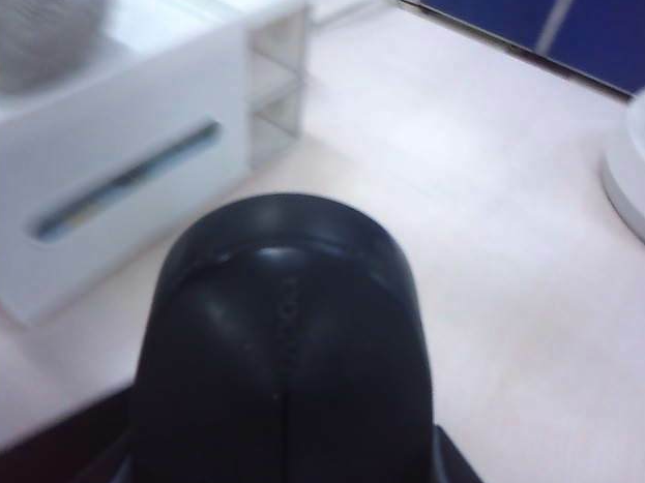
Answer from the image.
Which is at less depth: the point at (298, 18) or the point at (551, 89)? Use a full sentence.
Between the point at (298, 18) and the point at (551, 89), the lens is nearest to the point at (298, 18).
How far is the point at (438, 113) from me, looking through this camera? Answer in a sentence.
The camera's distance to the point at (438, 113) comes out to 15.8 in.
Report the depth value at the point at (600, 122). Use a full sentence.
The point at (600, 122) appears at a camera distance of 16.4 in.
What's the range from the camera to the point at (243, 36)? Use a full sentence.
The point at (243, 36) has a depth from the camera of 10.4 in.
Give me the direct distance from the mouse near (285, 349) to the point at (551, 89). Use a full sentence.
The distance from the mouse near (285, 349) to the point at (551, 89) is 18.0 in.
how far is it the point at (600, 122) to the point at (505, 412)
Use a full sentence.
The Euclidean distance from the point at (600, 122) to the point at (505, 412) measures 12.0 in.
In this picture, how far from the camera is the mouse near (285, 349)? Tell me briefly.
The camera depth at the mouse near (285, 349) is 3.1 in.
